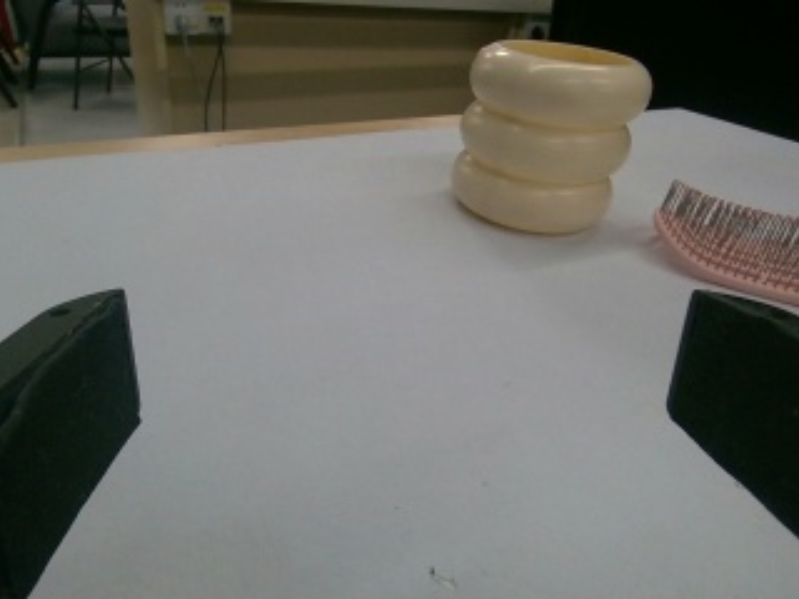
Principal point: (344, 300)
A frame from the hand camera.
quick one: x, y, z of the cream ribbed cup from the camera in centimeters? axes x right, y down, z forward.
(11.5, -11.0, 28.8)

Locate the hairbrush in 3D relative to the camera. Output x, y, z in centimeters, where the axes are x right, y down, z forward.
(25.5, -2.4, 30.9)

